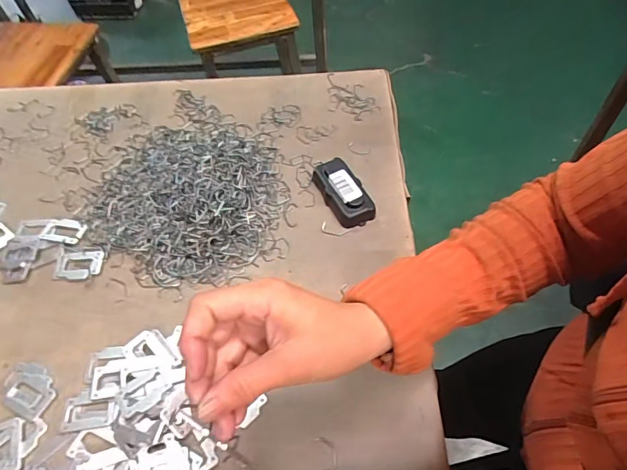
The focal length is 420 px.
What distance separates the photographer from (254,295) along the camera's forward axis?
0.242 meters

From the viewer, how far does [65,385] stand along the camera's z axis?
1.526 ft

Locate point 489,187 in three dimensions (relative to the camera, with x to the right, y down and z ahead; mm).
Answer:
(702, -187, 1640)

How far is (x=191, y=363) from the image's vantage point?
0.744 ft

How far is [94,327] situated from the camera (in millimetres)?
500

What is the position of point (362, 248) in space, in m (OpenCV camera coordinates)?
(0.063, 0.017, 0.531)

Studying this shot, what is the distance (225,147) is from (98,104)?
25.3 cm

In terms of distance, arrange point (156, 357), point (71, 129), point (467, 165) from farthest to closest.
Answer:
point (467, 165) → point (71, 129) → point (156, 357)

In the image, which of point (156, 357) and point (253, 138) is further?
point (253, 138)

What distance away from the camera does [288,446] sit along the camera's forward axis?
40.9cm

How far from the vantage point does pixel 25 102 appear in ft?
2.453

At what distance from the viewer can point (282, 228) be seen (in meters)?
0.558

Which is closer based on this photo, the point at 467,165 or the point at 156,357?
the point at 156,357

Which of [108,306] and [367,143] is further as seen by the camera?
[367,143]

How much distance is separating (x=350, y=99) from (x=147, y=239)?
0.389m

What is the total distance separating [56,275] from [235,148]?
0.946 feet

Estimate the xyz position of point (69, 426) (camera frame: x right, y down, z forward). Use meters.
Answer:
(-0.243, 0.191, 0.438)

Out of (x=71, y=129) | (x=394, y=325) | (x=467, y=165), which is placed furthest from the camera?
(x=467, y=165)

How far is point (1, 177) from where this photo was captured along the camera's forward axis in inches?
25.62

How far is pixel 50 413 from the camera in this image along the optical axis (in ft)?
1.475

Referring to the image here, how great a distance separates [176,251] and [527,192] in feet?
1.327

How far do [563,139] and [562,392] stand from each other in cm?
183.5

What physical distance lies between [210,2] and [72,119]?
75.9cm
